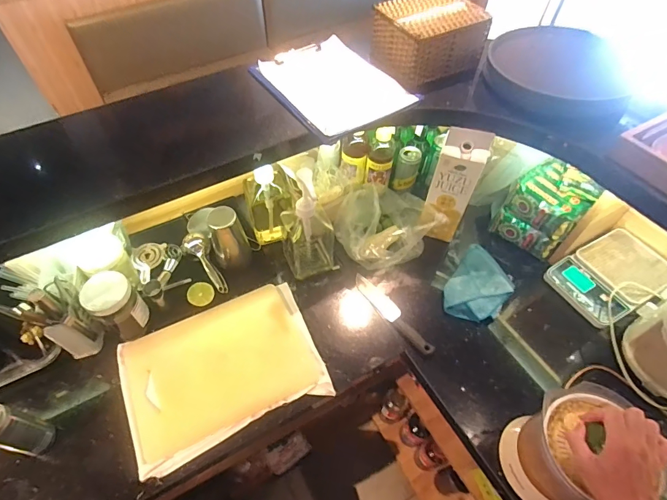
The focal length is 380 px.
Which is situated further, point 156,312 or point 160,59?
point 160,59

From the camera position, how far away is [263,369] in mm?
760

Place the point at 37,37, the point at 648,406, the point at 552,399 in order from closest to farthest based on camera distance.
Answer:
the point at 552,399 → the point at 648,406 → the point at 37,37

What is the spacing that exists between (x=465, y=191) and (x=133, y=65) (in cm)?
180.4

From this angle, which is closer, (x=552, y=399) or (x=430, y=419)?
(x=552, y=399)

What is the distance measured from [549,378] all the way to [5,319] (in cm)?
122.5

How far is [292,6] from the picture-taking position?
6.197 ft

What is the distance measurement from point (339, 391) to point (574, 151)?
59.0 centimetres

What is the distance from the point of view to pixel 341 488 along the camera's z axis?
1248 millimetres

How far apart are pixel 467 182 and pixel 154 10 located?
5.744ft

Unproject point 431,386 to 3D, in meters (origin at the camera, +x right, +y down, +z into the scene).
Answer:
(0.187, 0.264, 0.749)

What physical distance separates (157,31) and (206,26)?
245mm

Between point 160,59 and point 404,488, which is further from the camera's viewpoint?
point 160,59

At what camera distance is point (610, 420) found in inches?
20.46

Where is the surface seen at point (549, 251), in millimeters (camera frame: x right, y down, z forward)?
(469, 4, 872)

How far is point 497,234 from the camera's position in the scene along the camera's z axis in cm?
97.2

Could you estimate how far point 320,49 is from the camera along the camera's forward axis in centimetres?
84.2

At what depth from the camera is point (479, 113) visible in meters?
0.722

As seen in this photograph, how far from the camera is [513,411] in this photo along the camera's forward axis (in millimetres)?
733

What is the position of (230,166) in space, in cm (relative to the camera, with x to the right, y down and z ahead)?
(-18.4, -14.7, 65.3)

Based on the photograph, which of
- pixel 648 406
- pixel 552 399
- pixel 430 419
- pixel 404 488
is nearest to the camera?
pixel 552 399

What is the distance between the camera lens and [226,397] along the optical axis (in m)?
0.728

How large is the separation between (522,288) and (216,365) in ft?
2.558
